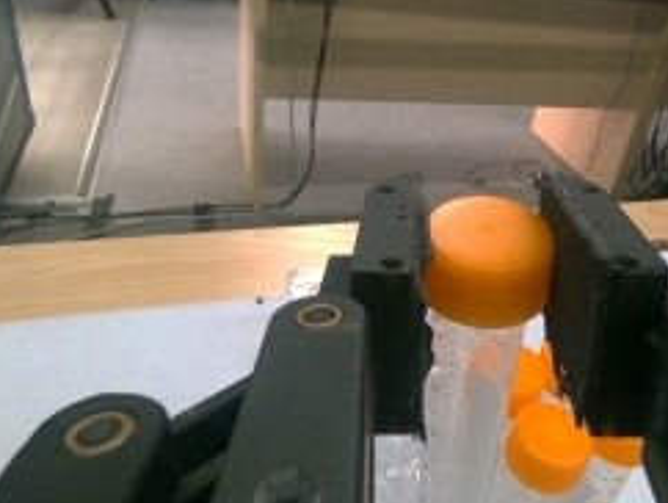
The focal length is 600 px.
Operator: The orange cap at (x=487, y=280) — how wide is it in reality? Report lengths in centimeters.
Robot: 1.9 centimeters
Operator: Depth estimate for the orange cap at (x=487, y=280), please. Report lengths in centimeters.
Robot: 9.6 centimeters
